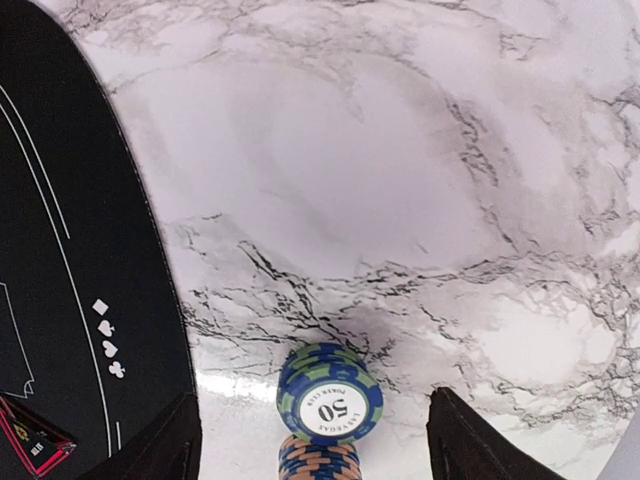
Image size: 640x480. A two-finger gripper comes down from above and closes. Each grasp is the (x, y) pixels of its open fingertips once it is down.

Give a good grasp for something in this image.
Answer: [[254, 394], [400, 374]]

